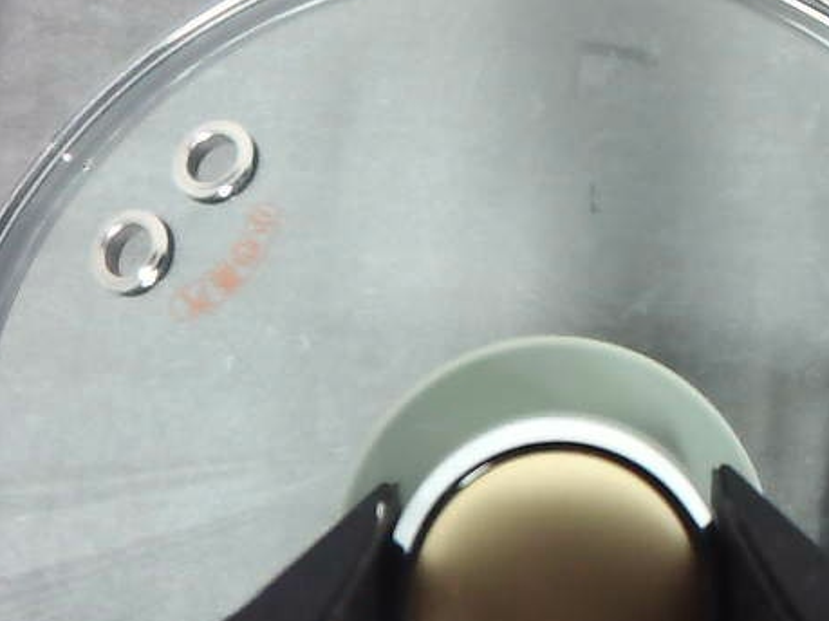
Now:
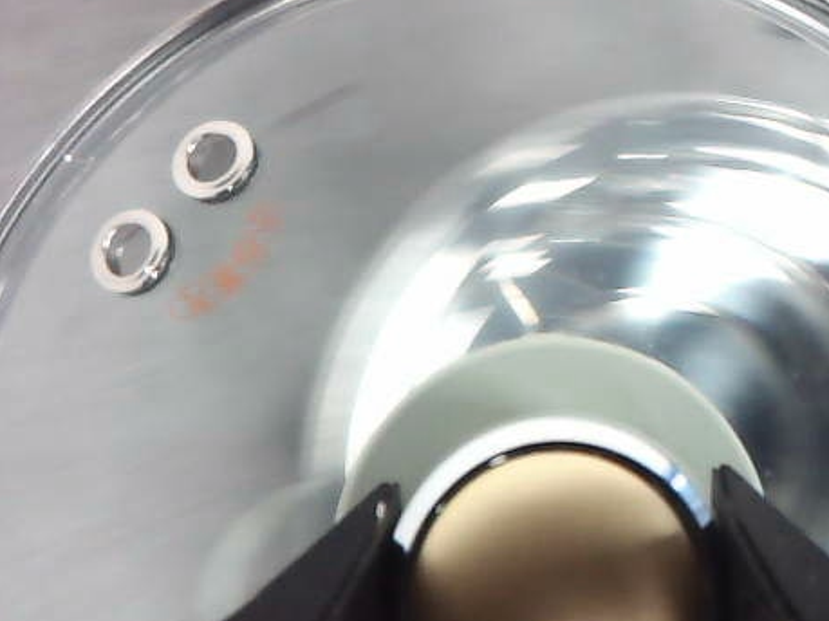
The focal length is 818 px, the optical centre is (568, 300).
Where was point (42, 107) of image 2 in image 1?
[662, 93]
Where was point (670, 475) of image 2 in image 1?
moved
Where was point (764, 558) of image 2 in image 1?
on the gripper
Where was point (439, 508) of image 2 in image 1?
moved
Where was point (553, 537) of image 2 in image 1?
moved
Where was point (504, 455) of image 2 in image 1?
moved
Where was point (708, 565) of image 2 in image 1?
on the gripper
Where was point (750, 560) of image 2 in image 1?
on the gripper
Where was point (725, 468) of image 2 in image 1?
on the gripper
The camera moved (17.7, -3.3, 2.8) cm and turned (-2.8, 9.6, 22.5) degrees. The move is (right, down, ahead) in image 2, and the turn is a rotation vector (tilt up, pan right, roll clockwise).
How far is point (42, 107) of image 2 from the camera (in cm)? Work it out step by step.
In image 1: (662, 93)
Lens distortion: small
Corrected for the turn = (662, 93) rotated by (2.8, -9.6, -22.5) degrees = (433, 56)
Shift in x = 433 − 42 = 391 px
Pixels from centre = 433 − 568 = -135 px
Depth = (focal length × move right − pixels from centre × move ahead) ÷ shift = (818 × 17.7 − (-135) × 2.8) ÷ 391 = (14478.6 − (-378)) ÷ 391 = 14856.6 ÷ 391 = 38.0 cm
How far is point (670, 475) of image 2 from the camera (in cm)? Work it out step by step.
In image 1: it moved, so can't triangulate
Depth ≈ 11.1 cm
